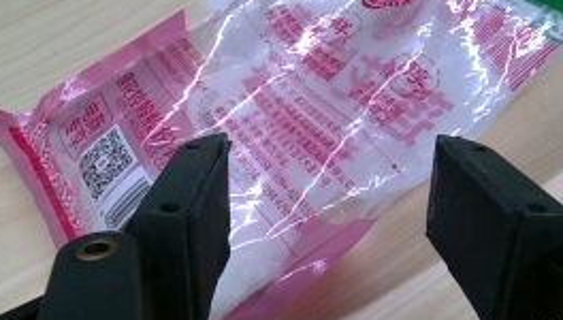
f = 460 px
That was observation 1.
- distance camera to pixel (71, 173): 18.3 centimeters
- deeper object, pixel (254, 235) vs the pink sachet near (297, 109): the pink sachet near (297, 109)
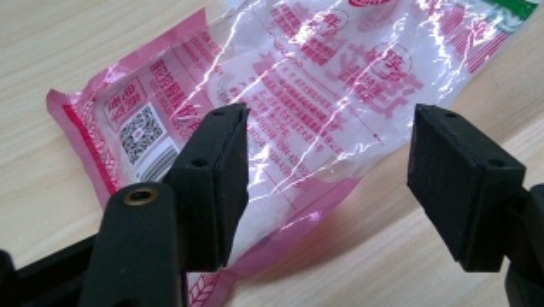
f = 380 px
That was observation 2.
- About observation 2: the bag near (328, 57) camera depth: 16.9 centimeters
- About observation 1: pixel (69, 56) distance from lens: 26.0 centimeters
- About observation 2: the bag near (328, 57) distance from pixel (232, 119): 8.8 centimeters
